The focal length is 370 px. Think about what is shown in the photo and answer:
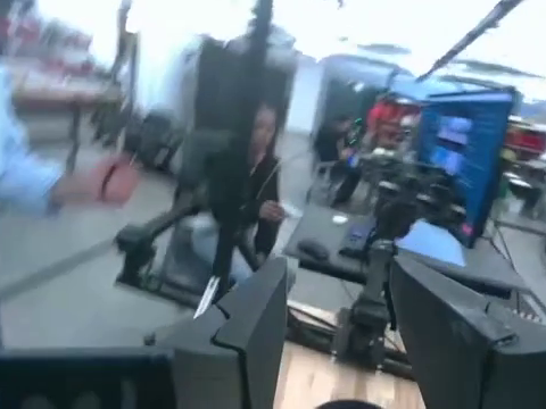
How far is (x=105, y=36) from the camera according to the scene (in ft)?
10.156

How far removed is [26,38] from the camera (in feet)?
9.243

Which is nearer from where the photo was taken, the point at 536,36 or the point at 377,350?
the point at 377,350

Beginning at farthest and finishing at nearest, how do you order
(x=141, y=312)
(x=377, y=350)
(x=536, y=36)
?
(x=536, y=36) > (x=141, y=312) > (x=377, y=350)

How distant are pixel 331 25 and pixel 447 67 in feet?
4.372

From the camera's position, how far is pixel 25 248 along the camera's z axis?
2.519m

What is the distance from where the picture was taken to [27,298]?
6.875ft

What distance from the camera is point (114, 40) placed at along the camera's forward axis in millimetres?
3136

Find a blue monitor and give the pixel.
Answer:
(468, 148)

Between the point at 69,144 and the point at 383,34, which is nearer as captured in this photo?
the point at 69,144

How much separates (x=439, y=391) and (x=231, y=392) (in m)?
0.052

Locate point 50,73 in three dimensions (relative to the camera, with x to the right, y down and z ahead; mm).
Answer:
(-1697, -1008, 2964)

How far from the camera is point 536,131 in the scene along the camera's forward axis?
3.790m

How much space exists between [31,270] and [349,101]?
2.983 meters

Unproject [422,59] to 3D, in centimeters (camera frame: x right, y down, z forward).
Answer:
(152.7, -147.8, 363.5)

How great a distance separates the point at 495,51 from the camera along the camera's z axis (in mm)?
3611

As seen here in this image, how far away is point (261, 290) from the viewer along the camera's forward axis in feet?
0.277

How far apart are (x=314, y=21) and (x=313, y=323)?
3.573 meters
